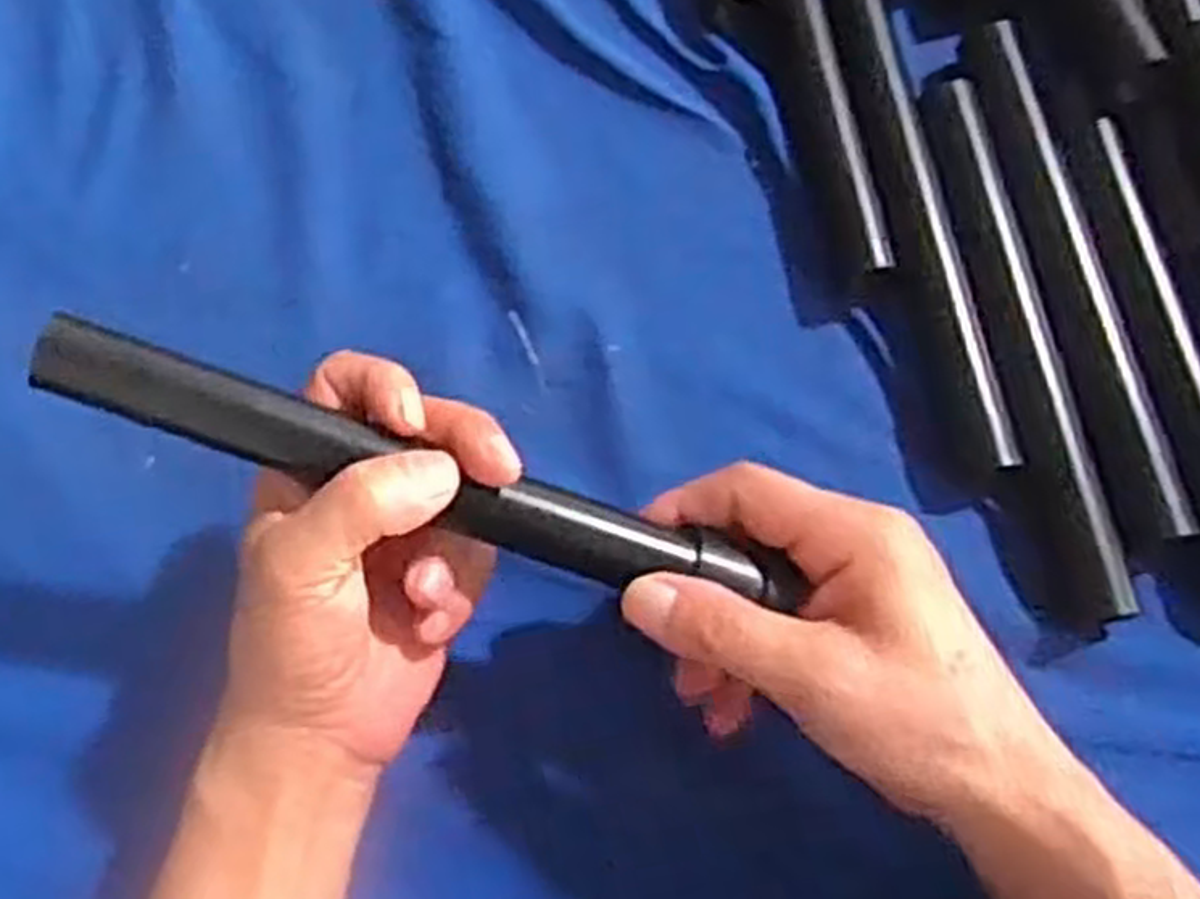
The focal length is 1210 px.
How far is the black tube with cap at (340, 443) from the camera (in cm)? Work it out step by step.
Edge pixels: (34, 349), (798, 610)
Actual size ≈ 25.2 cm
Size in pixels = √((798 - 34)² + (610 - 349)²) = 807 px
Depth = focal length × actual size / size in pixels = 1210 × 25.2 / 807 = 37.8 cm
